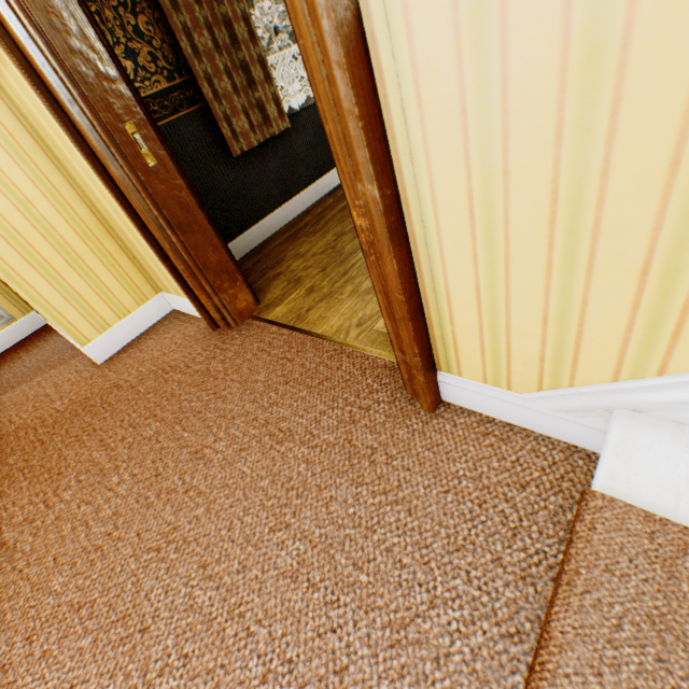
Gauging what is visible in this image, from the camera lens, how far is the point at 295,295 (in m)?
2.34

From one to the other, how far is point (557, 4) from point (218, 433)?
1692 mm

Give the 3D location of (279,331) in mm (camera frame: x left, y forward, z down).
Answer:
(393, 2080, -81)

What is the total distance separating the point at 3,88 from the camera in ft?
6.12

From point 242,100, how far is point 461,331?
283 cm

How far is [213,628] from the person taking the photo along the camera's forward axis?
102 centimetres

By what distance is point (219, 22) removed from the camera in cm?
253

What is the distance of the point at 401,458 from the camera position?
4.04ft

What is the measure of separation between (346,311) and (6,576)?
74.1 inches

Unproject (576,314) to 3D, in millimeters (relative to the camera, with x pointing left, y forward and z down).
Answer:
(-534, 792, -68)

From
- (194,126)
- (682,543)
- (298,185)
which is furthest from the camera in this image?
(298,185)

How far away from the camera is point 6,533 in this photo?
1.57 m

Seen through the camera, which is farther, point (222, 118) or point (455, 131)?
point (222, 118)

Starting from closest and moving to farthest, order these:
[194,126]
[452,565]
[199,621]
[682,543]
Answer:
[682,543] < [452,565] < [199,621] < [194,126]

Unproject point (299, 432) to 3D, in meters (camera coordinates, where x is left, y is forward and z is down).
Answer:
(0.19, 1.46, 0.37)

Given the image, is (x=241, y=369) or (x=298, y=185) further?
(x=298, y=185)

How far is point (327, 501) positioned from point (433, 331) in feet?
2.26

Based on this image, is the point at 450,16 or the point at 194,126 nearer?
the point at 450,16

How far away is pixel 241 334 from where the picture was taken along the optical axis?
2189mm

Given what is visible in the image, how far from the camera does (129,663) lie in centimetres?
102

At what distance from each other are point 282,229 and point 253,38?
1.46 meters

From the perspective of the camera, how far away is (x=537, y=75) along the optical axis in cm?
55

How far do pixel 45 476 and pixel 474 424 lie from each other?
6.94 ft
